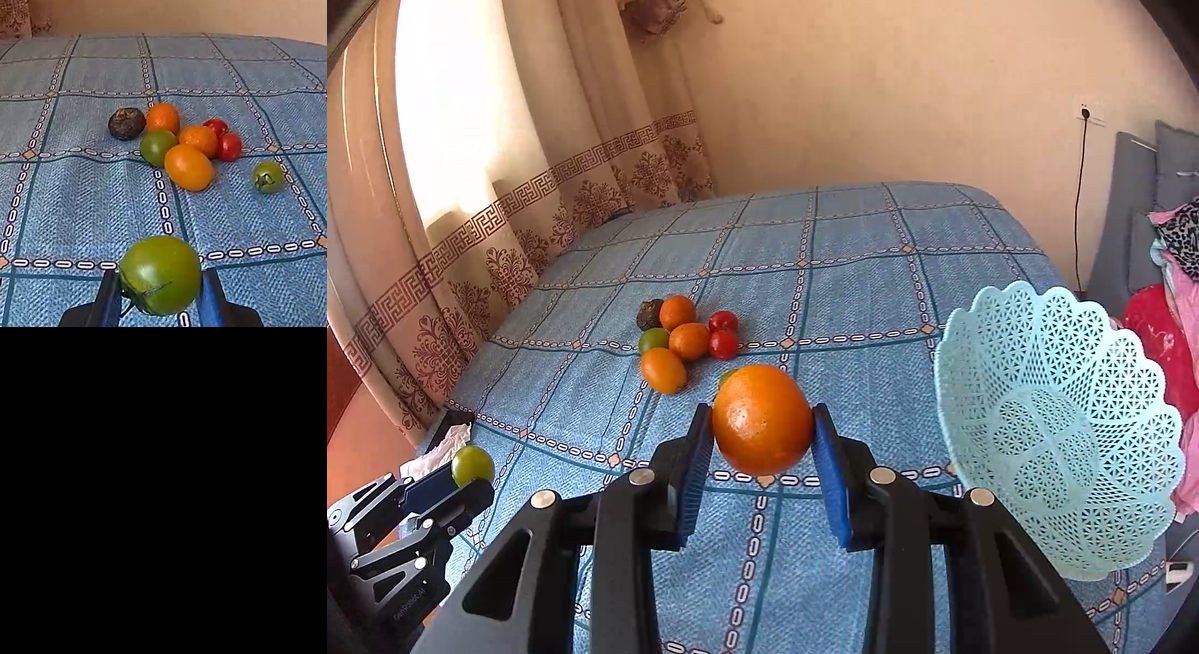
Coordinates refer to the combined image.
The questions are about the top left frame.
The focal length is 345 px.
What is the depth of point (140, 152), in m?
0.319
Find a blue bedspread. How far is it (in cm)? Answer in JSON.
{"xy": [30, 214], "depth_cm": 26.7}
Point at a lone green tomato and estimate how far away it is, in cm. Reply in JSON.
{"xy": [268, 178], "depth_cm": 29.0}
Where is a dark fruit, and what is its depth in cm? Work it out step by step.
Position in the image: (126, 123)
Opposite edges: (107, 124), (145, 124)
Apparent size = 145 - 107 = 38 px
Real size ~ 4.0 cm
Depth = focal length * real size / apparent size = 345 * 4.0 / 38 = 36.3 cm
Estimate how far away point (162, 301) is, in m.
0.113
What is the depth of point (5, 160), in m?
0.316
